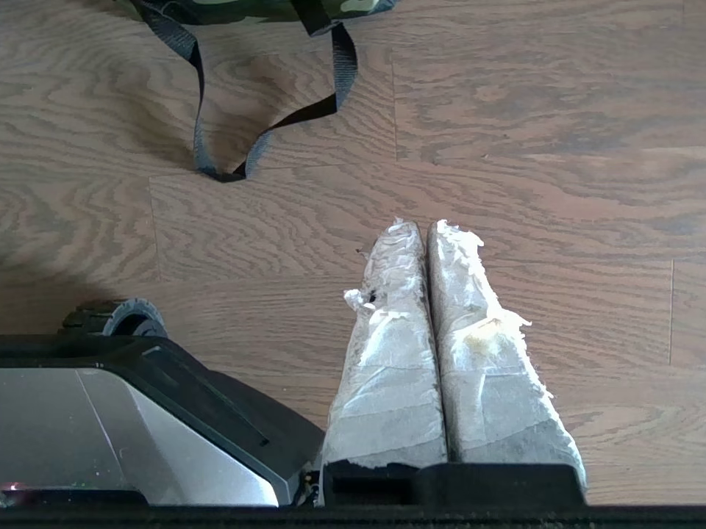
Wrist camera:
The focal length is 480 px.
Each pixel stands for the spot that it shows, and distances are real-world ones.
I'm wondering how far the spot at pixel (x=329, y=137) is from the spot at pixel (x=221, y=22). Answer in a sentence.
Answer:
As the crow flies, the spot at pixel (x=221, y=22) to the spot at pixel (x=329, y=137) is 6.8 in.
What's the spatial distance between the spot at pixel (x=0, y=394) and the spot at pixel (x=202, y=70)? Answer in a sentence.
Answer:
The segment joining the spot at pixel (x=0, y=394) and the spot at pixel (x=202, y=70) has a length of 14.6 in.
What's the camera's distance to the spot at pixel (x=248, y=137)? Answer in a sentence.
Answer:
The distance between the lens and the spot at pixel (x=248, y=137) is 22.6 in.
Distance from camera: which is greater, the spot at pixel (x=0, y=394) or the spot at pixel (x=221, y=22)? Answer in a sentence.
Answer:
Of the spot at pixel (x=0, y=394) and the spot at pixel (x=221, y=22), the camera is farther from the spot at pixel (x=221, y=22).
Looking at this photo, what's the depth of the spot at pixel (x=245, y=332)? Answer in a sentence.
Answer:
From the lens, the spot at pixel (x=245, y=332) is about 23.8 in away.
